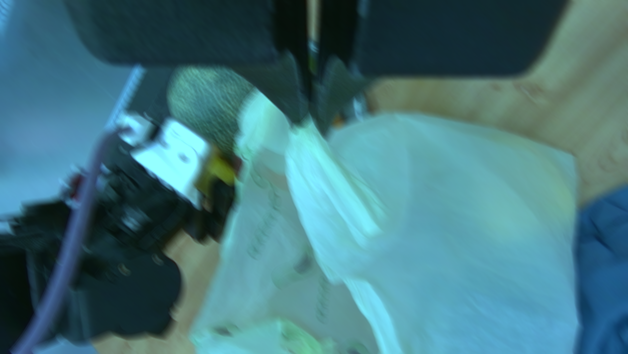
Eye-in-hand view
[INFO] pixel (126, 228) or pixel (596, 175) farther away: pixel (596, 175)
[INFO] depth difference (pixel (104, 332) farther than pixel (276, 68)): 0.120 m
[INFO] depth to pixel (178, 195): 0.285 m
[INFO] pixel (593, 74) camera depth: 0.297 m
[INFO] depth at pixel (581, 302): 0.291 m
